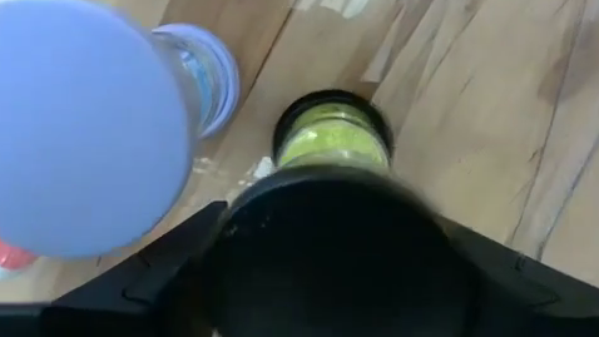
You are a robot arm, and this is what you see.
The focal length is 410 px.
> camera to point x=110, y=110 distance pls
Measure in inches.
2.5
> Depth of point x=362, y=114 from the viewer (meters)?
0.156
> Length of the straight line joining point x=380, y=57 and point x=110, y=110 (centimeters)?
12.3
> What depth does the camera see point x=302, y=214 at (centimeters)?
6.9
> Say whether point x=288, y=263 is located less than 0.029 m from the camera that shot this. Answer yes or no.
No
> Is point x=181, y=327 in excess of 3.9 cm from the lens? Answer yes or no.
Yes
